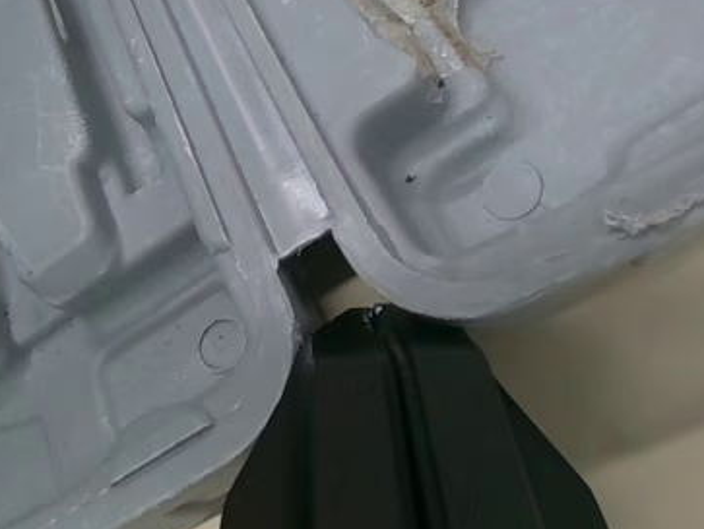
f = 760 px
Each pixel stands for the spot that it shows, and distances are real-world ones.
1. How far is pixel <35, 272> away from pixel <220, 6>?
They're about 4.9 cm apart.
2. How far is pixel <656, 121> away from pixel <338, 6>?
They're about 4.5 cm apart.
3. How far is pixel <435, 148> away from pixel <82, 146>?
They're about 5.5 cm apart.
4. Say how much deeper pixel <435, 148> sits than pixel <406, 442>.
By about 3.1 cm.
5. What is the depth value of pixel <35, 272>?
It's 11.1 cm away.
